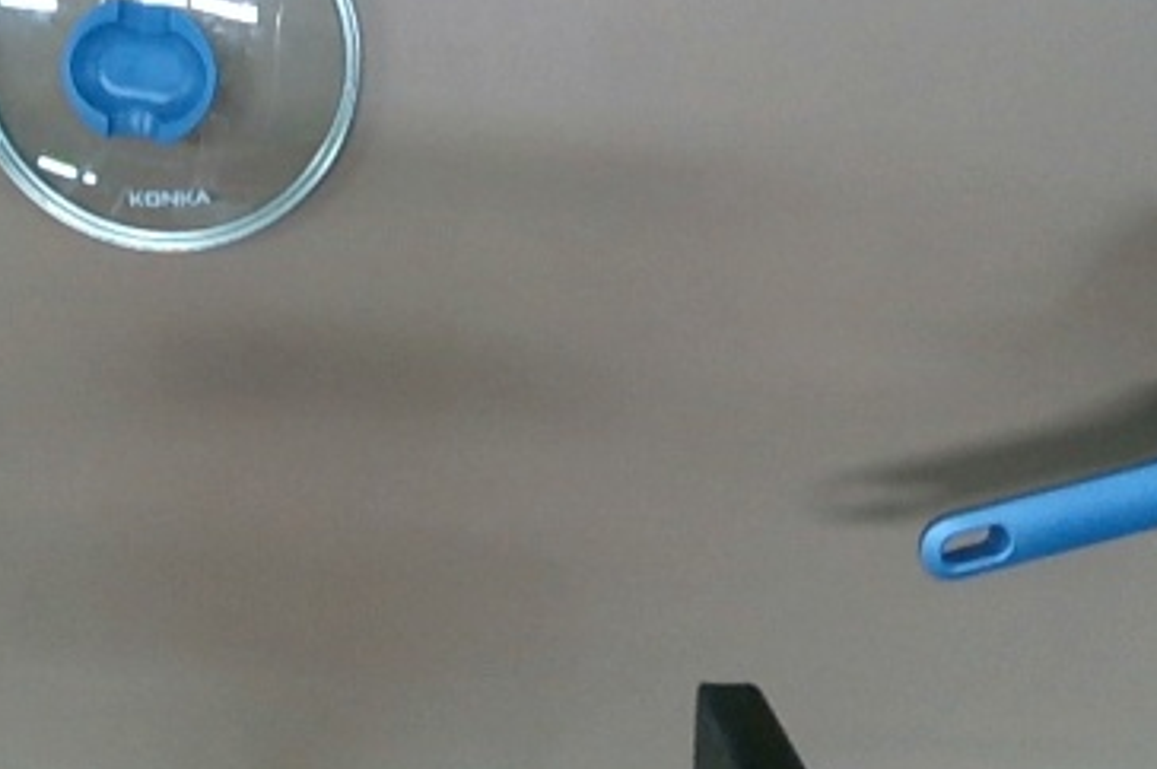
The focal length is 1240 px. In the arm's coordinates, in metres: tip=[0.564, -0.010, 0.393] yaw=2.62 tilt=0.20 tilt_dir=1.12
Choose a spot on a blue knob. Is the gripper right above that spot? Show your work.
Blue knob: pixel (135, 58)
Going straight down, the gripper lands at: (378, 120)
Gap right in the picture ≈ -0.095 m
Gap up in the picture ≈ 0.037 m
Picture right, in the arm's axes = (cos(yaw), sin(yaw)) = (cos(2.62), sin(2.62)) = (-0.867, 0.498)
Picture up, in the arm's axes = (-sin(yaw), cos(yaw)) = (-0.498, -0.867)
Move = gap right × picture right + gap up × picture up = -0.095 × (-0.867, 0.498) + 0.037 × (-0.498, -0.867) = (0.064, -0.079) m
Goal = tip + move = (0.564, -0.010) + (0.064, -0.079) = (0.628, -0.089) m
Length of the move = √(0.064² + (-0.079)²) = 0.102 m
Lined up (within 0.02 m)? 0.102 ≥ 0.02, so no
